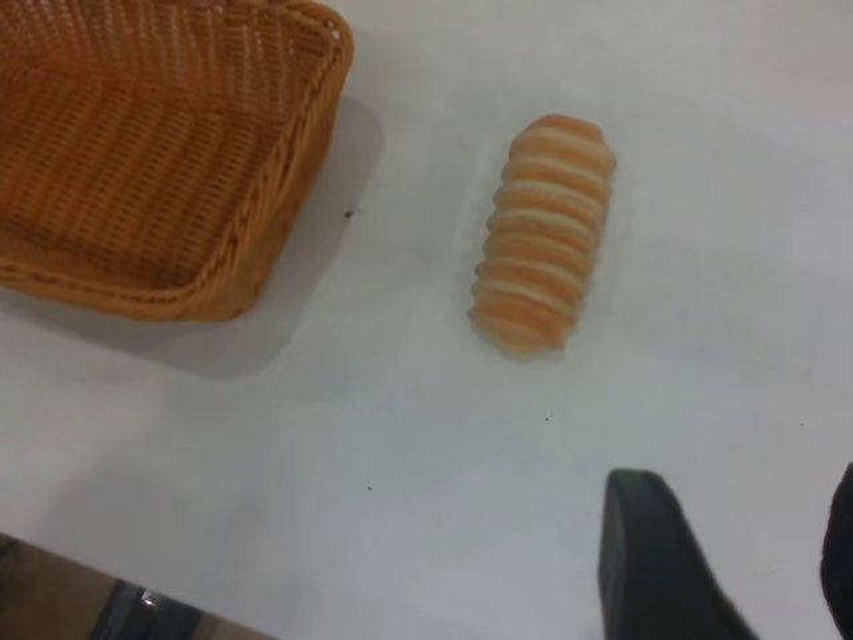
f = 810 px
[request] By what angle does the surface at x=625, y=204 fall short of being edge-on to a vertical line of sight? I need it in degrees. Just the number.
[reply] 90
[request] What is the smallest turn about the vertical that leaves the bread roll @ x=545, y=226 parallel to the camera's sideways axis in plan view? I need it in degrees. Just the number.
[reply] 74
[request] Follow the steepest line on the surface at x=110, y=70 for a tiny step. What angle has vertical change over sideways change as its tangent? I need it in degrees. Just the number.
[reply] 71
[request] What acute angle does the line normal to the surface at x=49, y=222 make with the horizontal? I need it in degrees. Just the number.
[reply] 88
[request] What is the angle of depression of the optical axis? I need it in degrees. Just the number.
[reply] 66
